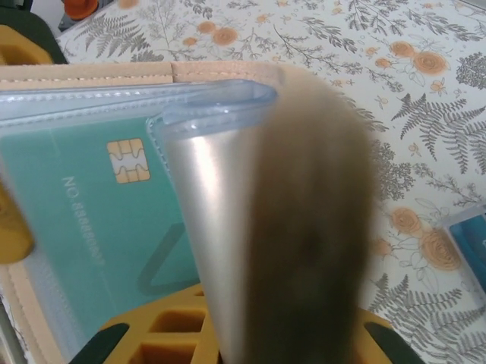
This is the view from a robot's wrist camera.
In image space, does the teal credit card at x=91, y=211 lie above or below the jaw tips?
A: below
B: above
B
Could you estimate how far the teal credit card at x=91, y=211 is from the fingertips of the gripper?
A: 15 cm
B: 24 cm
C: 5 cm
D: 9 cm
C
